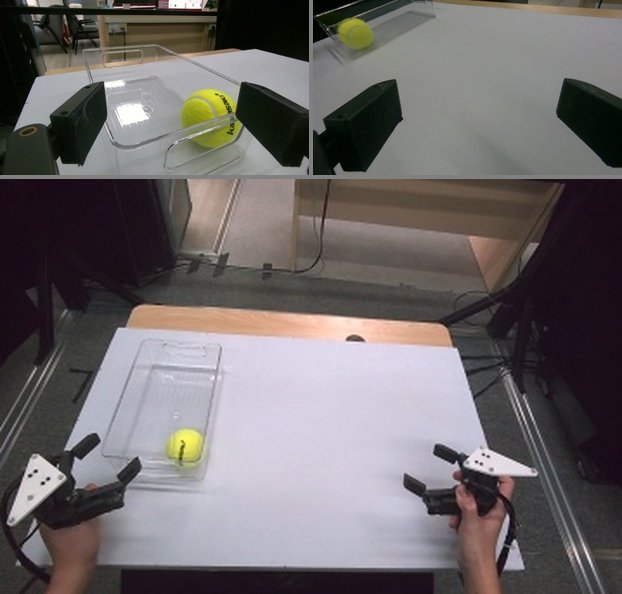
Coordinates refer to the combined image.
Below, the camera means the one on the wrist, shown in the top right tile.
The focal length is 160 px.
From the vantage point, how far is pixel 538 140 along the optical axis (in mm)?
157

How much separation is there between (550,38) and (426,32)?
11.17 inches

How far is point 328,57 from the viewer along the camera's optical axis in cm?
39.0

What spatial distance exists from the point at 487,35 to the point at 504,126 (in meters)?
0.222

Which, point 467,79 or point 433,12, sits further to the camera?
point 433,12

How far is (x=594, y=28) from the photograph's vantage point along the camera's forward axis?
284 mm

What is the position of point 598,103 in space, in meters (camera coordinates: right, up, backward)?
(0.055, -0.007, -0.066)

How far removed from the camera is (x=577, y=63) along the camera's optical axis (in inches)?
8.83

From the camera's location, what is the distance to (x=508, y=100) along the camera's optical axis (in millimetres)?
200

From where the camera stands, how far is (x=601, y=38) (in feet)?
0.841

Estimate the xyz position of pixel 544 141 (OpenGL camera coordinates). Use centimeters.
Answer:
(7.6, -5.4, -15.5)

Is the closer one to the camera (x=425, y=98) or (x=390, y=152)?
(x=390, y=152)

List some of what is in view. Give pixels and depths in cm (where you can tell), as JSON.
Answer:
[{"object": "yellow tennis ball", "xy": [356, 33], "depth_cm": 34.0}, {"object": "clear plastic bin", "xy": [397, 16]}]

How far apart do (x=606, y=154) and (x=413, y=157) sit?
0.160 m

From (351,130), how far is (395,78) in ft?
0.790

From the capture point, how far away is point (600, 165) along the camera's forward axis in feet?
0.435

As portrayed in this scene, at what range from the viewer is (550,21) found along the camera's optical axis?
332mm

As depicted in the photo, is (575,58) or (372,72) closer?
(575,58)
